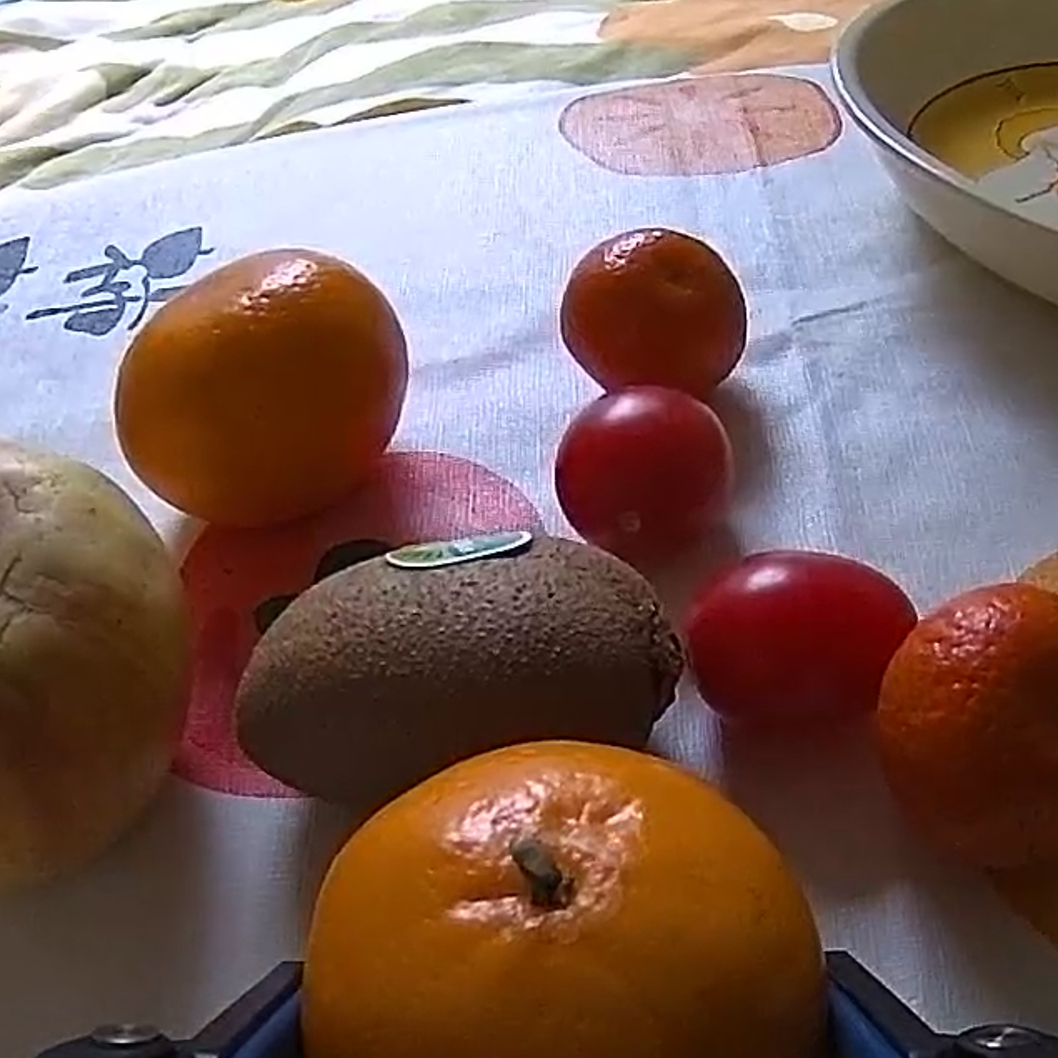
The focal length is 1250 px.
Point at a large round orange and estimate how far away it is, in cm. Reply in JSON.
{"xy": [563, 995], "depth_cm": 11.5}
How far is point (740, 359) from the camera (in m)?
0.26
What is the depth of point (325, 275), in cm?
22.3
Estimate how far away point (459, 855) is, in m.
0.13
